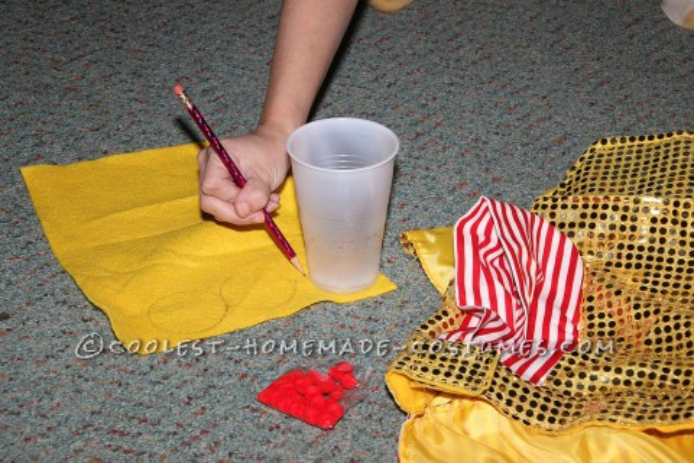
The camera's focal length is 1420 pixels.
Query: Width across the red and white striped fabric at (x=516, y=287), please. Answer in millimetres.
Result: In reality, the red and white striped fabric at (x=516, y=287) is 110mm wide.
Query: Width across the red pencil, please. Answer in millimetres.
Result: In reality, the red pencil is 7mm wide.
Query: Width across the clear plastic cup, please. Answer in millimetres.
Result: In reality, the clear plastic cup is 66mm wide.
